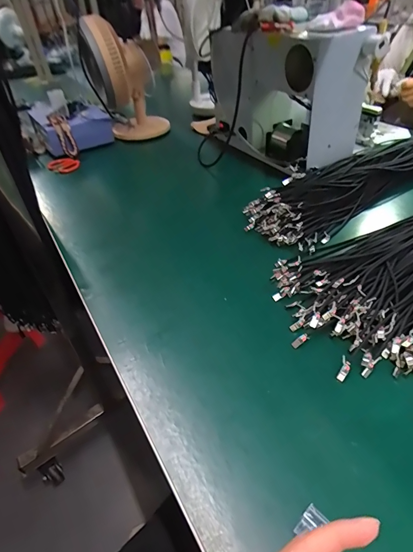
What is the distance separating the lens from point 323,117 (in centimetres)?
73.1

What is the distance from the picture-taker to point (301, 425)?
382 mm

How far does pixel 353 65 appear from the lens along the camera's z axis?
27.01 inches

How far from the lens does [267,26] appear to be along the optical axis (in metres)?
0.78

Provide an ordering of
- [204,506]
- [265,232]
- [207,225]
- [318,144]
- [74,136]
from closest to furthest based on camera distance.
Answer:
[204,506], [265,232], [318,144], [74,136], [207,225]

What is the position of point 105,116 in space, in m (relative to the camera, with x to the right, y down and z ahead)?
(-0.311, -0.489, 1.066)

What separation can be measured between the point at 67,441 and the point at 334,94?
1132mm

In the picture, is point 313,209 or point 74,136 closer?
point 313,209

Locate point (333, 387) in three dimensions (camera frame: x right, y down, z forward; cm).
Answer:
(15.2, 13.3, 41.3)

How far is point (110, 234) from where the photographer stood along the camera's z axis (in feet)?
3.78

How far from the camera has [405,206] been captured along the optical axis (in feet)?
2.34

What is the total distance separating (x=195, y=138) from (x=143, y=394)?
916 mm

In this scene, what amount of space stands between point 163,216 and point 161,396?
87.4 centimetres

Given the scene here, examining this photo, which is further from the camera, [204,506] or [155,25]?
[155,25]

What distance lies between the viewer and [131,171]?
3.462 feet

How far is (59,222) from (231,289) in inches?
15.99

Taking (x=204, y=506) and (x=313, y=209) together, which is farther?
(x=313, y=209)

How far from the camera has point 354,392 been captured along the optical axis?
1.331 ft

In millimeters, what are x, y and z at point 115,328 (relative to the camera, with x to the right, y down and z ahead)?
(-135, 77, 511)

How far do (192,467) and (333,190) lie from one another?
22.28 inches

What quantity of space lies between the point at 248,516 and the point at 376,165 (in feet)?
2.24

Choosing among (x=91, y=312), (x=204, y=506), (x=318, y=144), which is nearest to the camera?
(x=204, y=506)

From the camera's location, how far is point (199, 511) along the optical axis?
1.071ft
